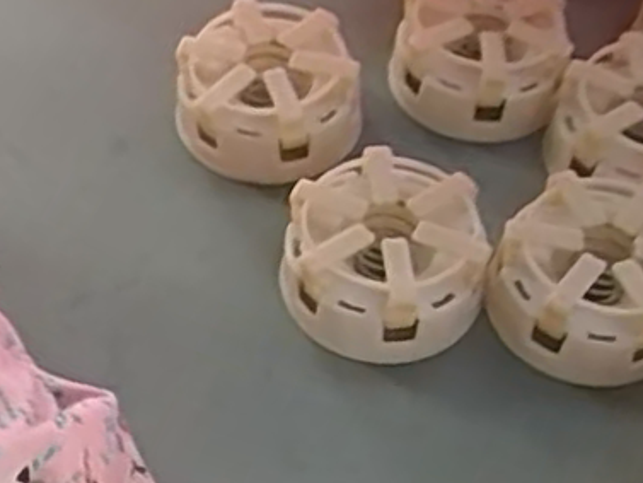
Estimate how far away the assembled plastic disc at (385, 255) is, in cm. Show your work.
Opposite edges: (385, 146), (385, 365)
True span: about 7.2 cm
Span in pixels = 365 - 146 = 219 px
Focal length: about 1040 px
Depth = focal length * true span / span in pixels = 1040 * 7.2 / 219 = 34.2 cm
